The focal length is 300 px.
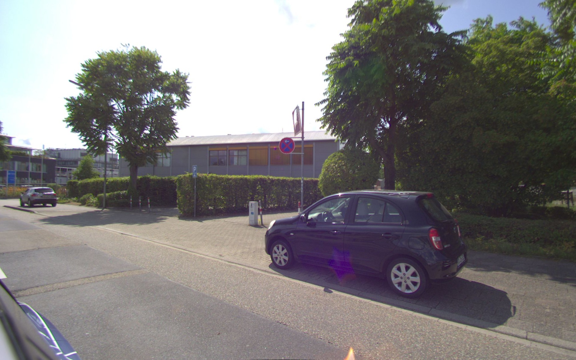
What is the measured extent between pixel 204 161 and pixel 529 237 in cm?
3553

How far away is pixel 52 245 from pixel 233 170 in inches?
1130

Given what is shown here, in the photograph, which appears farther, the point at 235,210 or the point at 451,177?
the point at 235,210

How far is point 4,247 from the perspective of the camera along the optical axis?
842cm

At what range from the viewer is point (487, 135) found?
7994mm

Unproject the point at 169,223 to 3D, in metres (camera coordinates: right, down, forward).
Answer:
(-5.54, 2.11, 14.55)

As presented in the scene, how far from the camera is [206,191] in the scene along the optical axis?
623 inches

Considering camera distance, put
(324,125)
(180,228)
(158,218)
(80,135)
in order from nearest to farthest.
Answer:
(324,125), (180,228), (158,218), (80,135)

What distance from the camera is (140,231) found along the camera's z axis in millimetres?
12115

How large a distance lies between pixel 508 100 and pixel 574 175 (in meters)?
2.79

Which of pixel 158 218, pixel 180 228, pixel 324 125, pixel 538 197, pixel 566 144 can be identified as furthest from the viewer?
pixel 158 218

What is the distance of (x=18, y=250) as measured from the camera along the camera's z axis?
321 inches

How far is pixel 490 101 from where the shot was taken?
30.9 ft

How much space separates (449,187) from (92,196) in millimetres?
30576

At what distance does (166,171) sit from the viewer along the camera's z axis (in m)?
39.9

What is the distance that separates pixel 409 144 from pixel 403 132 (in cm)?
58

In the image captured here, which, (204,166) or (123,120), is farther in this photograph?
(204,166)

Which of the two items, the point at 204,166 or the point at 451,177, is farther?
the point at 204,166

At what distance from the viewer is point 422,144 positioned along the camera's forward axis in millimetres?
10283

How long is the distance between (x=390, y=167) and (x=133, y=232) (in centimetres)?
1062

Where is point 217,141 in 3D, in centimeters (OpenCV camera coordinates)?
(-880, -485, 4013)

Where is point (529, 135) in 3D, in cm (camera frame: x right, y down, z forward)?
(679, -116, 828)

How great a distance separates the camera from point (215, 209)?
57.3 ft
